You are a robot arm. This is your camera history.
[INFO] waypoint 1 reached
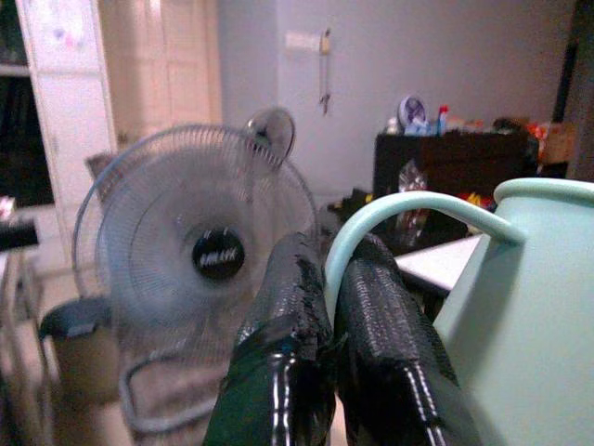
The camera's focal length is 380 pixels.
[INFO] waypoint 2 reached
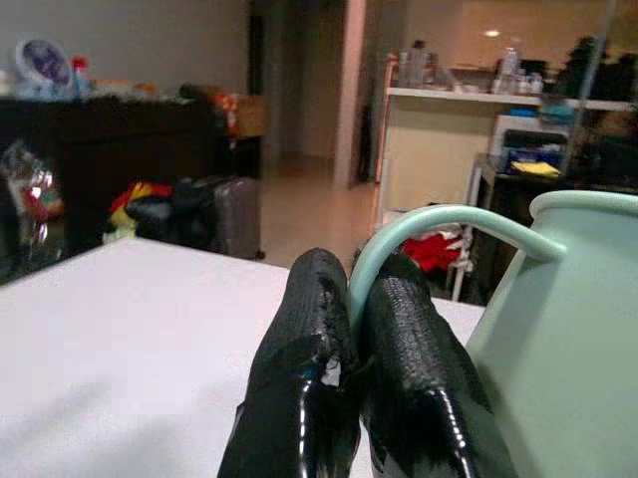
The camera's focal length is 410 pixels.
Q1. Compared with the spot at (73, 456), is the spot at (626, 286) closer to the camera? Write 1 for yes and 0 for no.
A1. 1

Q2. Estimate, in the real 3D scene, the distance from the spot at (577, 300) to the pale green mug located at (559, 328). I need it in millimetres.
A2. Around 8 millimeters.

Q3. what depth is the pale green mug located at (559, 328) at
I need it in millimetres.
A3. Around 93 millimeters.

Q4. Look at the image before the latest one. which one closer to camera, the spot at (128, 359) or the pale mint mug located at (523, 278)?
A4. The pale mint mug located at (523, 278).

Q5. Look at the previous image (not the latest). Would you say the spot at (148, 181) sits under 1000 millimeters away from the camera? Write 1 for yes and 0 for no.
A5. 1

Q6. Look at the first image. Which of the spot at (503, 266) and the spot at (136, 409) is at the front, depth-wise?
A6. The spot at (503, 266).

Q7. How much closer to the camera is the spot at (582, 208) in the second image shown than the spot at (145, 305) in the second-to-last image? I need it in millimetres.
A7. 504 millimeters.

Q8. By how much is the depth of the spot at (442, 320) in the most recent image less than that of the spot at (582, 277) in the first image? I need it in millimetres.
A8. 21 millimeters.

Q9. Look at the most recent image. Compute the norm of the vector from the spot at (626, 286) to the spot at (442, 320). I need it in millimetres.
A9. Around 49 millimeters.

